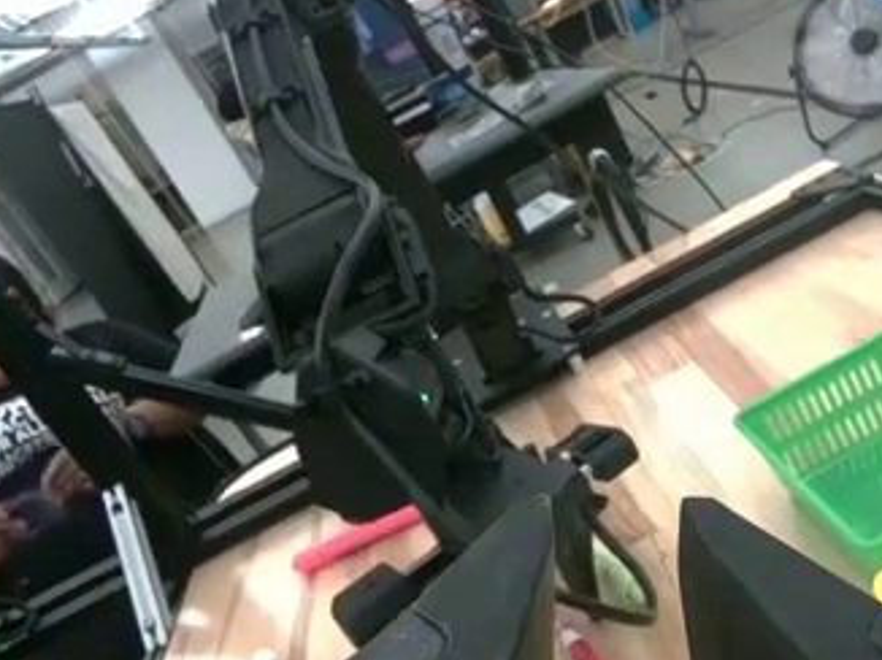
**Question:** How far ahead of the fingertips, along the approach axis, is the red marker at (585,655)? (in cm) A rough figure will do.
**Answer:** 30

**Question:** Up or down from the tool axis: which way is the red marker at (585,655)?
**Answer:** down

